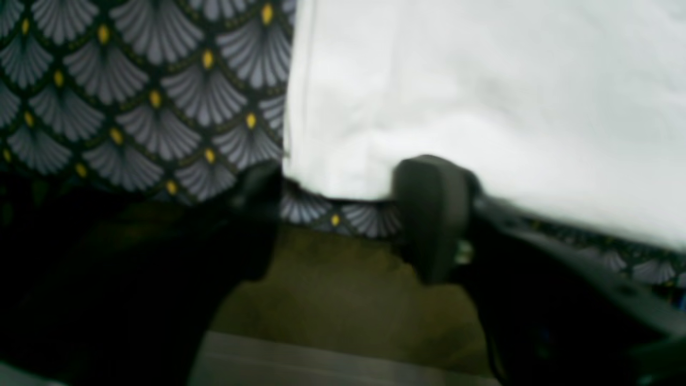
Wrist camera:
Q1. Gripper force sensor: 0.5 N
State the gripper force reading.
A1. 0.5 N

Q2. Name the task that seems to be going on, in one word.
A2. Folding

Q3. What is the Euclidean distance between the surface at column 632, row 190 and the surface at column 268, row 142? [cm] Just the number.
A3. 15.4

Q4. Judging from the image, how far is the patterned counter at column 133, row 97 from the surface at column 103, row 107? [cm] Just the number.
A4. 1.5

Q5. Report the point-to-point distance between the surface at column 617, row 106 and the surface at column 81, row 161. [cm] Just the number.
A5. 22.7

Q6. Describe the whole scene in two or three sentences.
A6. A piece of white fabric lies on a dark surface with a repeating grey fan pattern and small yellow accents. Two blurry black gripper fingers are near the fabric's lower edge. Below the patterned surface is a plain brownish-olive area with a paler strip at the bottom.

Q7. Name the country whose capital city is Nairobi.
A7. Kenya

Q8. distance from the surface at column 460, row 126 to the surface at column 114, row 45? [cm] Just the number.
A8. 13.8

